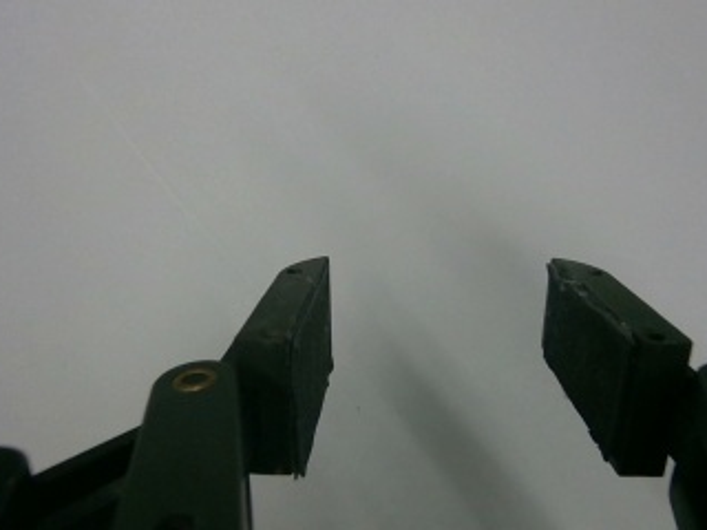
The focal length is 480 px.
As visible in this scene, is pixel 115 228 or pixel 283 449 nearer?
pixel 283 449

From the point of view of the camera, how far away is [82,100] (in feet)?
0.614

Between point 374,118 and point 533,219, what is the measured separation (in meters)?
0.070

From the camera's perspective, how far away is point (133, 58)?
19.3cm

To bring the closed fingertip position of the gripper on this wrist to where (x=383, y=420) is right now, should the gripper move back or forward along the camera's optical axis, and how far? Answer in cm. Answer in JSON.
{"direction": "forward", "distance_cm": 3.4}

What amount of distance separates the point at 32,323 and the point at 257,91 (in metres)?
0.109

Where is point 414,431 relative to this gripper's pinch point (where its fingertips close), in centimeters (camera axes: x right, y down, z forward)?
(-0.1, 4.2, 3.2)

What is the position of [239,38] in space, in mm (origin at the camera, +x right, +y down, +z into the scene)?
(-45, -90, 195)

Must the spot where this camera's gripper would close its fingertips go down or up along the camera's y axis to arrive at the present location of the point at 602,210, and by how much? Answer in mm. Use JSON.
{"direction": "up", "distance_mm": 28}

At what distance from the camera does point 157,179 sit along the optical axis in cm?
17.5

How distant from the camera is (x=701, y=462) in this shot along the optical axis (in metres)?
0.060

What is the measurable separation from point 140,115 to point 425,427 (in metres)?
0.150

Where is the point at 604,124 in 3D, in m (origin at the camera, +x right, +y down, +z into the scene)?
(0.097, -0.054, 0.176)

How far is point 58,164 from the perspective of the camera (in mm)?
178

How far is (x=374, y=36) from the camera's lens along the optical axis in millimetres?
193

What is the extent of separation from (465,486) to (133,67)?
0.190m

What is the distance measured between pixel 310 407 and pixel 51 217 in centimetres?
13.6

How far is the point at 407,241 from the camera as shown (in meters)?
0.163

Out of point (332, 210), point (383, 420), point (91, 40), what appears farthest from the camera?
point (91, 40)

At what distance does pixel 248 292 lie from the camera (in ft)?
0.525

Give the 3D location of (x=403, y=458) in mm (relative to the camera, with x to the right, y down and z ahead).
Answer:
(15, 57, 141)

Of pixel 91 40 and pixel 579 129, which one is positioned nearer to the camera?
pixel 579 129

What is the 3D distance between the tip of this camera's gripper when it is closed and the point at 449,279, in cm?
4.9

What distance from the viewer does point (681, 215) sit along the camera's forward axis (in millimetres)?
162

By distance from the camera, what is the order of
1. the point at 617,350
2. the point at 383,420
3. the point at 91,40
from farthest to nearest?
the point at 91,40 → the point at 383,420 → the point at 617,350

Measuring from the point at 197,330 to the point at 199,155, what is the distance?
0.064 metres

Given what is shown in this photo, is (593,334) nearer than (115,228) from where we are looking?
Yes
